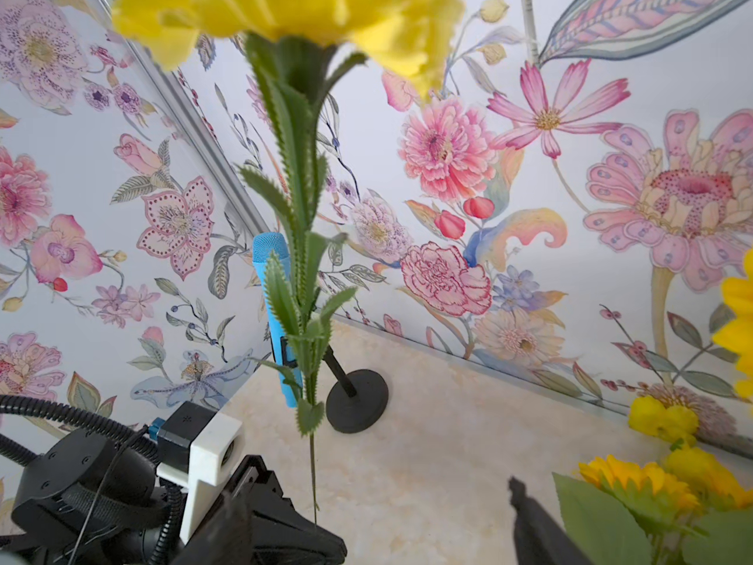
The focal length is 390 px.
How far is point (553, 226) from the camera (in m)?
0.395
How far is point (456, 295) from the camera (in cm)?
56.7
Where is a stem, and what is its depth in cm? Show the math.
Position in the image: (584, 205)
Edge pixels: (552, 160), (585, 211)
Apparent size = √((585 − 552)² + (211 − 160)²) = 61 px
True size ≈ 5.4 cm
Distance from the camera = focal length × true size ÷ apparent size = 390 × 5.4 ÷ 61 = 34.5 cm
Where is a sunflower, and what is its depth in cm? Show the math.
Position in the image: (654, 495)
Edge pixels: (624, 504), (655, 463)
Apparent size = √((655 − 624)² + (504 − 463)²) = 51 px
True size ≈ 4.3 cm
Distance from the camera = focal length × true size ÷ apparent size = 390 × 4.3 ÷ 51 = 32.9 cm
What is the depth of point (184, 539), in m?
0.275
